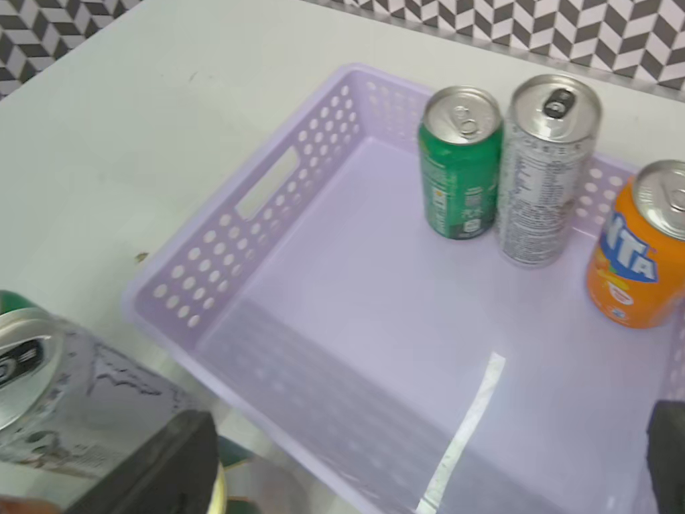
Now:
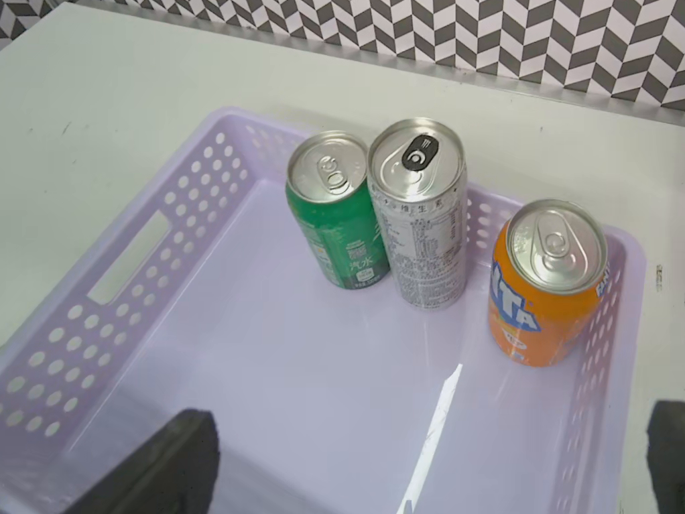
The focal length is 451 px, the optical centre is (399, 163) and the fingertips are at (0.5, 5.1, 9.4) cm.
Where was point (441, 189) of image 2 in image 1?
[579, 136]
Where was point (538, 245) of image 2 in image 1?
[663, 198]
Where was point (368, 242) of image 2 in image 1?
[484, 192]
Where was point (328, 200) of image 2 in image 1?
[462, 142]
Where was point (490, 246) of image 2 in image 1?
[598, 209]
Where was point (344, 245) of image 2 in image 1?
[464, 190]
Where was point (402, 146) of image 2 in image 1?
[542, 96]
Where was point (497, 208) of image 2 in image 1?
[608, 173]
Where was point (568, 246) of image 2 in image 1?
out of view
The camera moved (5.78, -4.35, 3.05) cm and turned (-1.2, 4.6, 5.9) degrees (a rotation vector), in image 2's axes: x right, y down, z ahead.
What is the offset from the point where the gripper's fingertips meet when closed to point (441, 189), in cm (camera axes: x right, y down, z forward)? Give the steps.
In image 1: (579, 136)
Lens distortion: small
With the camera's turn undone = (579, 136) rotated by (1.2, -4.6, -5.9) degrees = (535, 111)
Parallax in x = 535 − 441 = 94 px
Pixels from centre = 535 − 399 = 136 px
Depth = (focal length × move right − pixels from centre × move ahead) / parallax = (451 × 5.78 − 136 × 3.05) / 94 = (2606.78 − 414.8) / 94 = 2191.98 / 94 = 23.3 cm
Right of the camera = (x − centre x) × depth / focal length = (441 − 399) × 23.3 / 451 = 2.2 cm
Down from the camera = (y − centre y) × depth / focal length = (189 − 163) × 23.3 / 451 = 1.3 cm
From the fingertips = (right, down, depth) − fingertips = (2.2, 1.3, 23.3) − (0.5, 5.1, 9.4) = (1.7, -3.8, 13.9) cm
Between the fingers? no
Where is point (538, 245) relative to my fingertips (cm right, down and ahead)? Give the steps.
In image 1: (663, 198)
Lens distortion: small
With the camera's turn undone = (663, 198) rotated by (1.2, -4.6, -5.9) degrees = (618, 163)
Parallax in y = 163 − 245 = -82 px
Pixels from centre = 163 − 163 = 0 px
Depth = (focal length × move down − pixels from centre × move ahead) / parallax = (451 × (-4.35) − 0 × 3.05) / (-82) = (-1961.85 − 0) / (-82) = -1961.85 / (-82) = 23.9 cm
Right of the camera ≈ 7.3 cm
Down from the camera ≈ 4.0 cm
From the fingertips = (right, down, depth) − fingertips = (7.3, 4.0, 23.9) − (0.5, 5.1, 9.4) = (6.8, -1.1, 14.5) cm
Between the fingers? no
